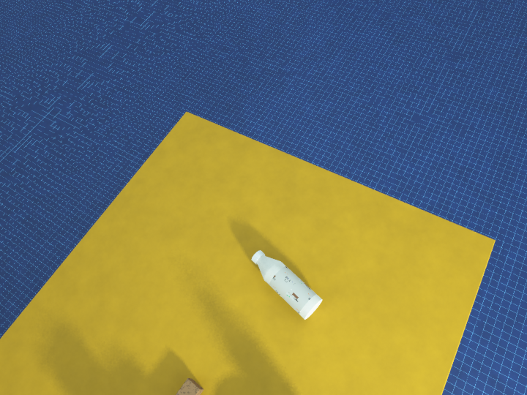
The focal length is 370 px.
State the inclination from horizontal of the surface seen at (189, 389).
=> about 0 degrees
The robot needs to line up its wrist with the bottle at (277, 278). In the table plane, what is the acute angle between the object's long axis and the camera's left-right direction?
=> about 45 degrees
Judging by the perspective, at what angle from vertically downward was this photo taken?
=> about 29 degrees
